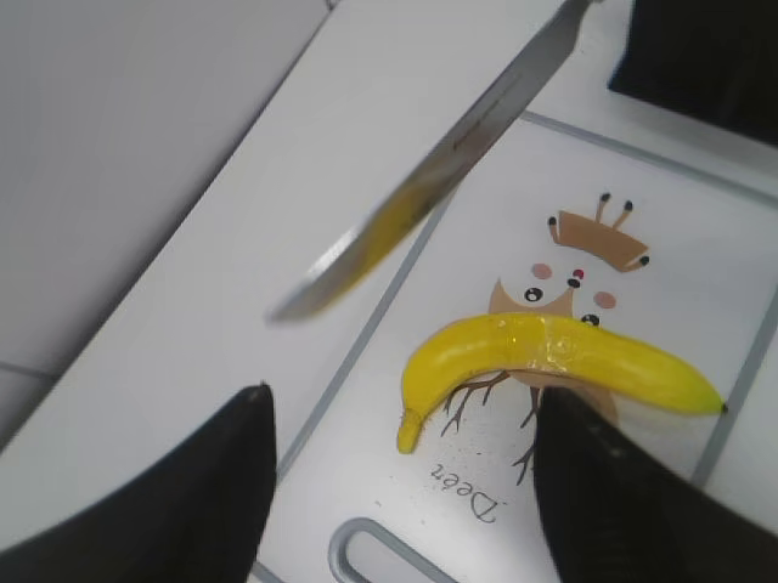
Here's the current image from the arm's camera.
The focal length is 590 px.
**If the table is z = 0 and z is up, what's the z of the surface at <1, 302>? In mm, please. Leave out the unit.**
67

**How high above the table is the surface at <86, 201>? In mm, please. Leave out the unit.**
65

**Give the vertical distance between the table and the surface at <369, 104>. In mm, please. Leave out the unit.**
0

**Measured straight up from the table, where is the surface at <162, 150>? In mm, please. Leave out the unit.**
42

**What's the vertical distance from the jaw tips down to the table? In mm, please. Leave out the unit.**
270

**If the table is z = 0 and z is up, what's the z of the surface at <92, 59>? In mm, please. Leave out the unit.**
130

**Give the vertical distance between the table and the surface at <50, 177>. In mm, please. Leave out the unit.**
99

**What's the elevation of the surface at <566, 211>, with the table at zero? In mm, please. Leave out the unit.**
0

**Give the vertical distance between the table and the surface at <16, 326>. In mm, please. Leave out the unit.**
43

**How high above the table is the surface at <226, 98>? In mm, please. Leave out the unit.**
25

